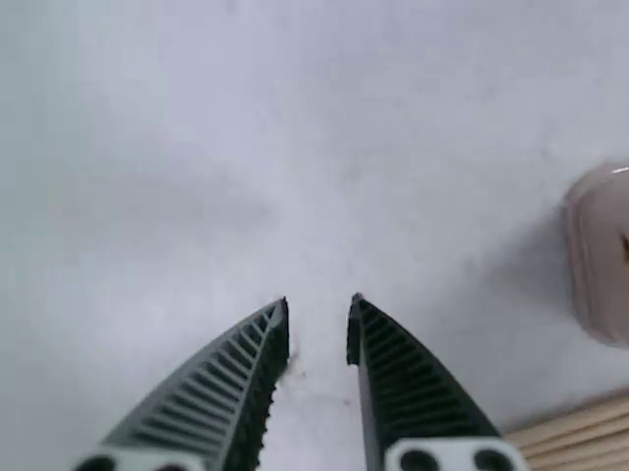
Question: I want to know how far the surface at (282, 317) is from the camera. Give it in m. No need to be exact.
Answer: 0.12

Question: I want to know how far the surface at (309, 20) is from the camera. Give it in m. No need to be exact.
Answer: 0.16

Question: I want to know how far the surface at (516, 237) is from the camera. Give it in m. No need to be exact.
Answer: 0.17

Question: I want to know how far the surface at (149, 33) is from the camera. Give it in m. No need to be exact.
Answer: 0.16

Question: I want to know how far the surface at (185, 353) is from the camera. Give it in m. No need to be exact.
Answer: 0.18

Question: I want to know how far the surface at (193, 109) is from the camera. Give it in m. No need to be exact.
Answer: 0.17

